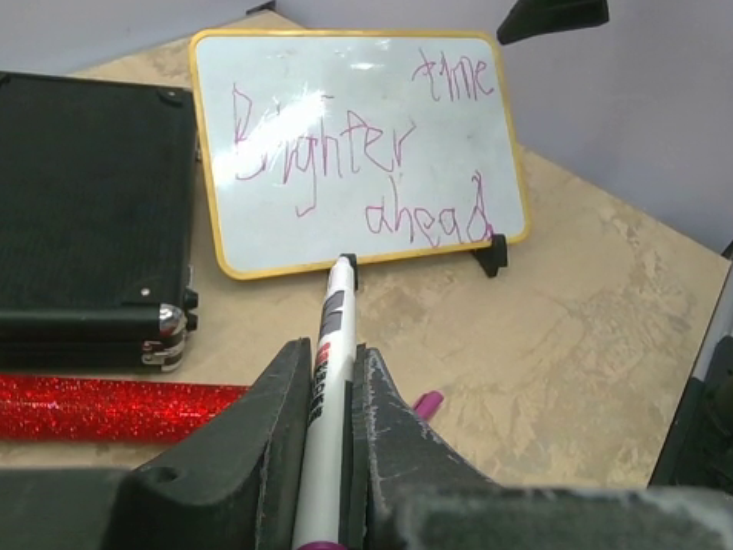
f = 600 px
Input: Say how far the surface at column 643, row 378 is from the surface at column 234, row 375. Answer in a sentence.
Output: I'd say 13.7 inches.
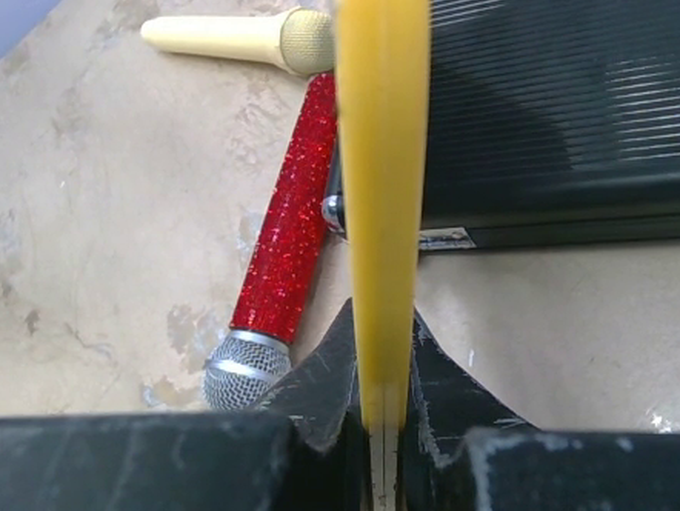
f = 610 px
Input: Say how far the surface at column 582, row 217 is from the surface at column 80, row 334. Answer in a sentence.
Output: I'd say 15.0 inches.
